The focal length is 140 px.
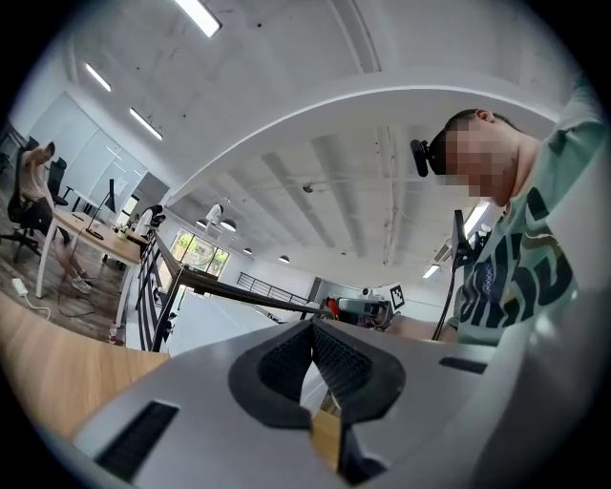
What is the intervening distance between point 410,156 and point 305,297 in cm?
640.2

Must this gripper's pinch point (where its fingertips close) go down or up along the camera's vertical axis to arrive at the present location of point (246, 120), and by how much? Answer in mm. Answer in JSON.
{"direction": "up", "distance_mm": 2022}

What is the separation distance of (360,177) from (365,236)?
8.199 ft

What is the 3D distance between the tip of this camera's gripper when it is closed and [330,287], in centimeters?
729.9

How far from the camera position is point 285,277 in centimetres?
729.4

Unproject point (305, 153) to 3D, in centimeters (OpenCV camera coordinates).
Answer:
(-4.8, -194.4, 263.9)

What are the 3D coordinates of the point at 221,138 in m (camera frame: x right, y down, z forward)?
(-1.650, -2.086, 2.113)

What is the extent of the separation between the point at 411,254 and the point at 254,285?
7.458m

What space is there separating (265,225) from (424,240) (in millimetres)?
6199

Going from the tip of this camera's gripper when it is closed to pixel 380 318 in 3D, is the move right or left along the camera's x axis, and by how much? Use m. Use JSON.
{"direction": "right", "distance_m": 0.158}

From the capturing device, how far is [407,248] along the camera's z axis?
159.46 inches

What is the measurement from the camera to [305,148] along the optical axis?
2.527 metres

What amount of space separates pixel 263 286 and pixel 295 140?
24.580 feet

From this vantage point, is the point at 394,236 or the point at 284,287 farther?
the point at 284,287

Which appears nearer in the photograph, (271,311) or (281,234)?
(271,311)

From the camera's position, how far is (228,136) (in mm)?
2021

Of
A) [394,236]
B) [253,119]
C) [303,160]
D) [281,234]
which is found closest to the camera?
[253,119]

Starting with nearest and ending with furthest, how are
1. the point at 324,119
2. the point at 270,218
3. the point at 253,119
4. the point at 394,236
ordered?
the point at 324,119, the point at 253,119, the point at 394,236, the point at 270,218

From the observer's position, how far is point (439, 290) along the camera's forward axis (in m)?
4.172

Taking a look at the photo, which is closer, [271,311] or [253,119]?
[253,119]

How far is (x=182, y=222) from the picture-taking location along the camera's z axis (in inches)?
217.37

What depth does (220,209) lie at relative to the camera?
30.49 inches

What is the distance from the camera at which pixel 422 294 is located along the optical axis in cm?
446.7

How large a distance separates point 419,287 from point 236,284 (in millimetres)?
9006

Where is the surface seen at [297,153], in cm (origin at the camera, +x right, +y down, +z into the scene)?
(-23.0, -199.7, 270.7)

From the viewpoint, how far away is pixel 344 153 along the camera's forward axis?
2.320 metres

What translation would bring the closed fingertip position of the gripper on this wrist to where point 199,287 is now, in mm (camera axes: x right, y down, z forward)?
(-632, 171, 581)
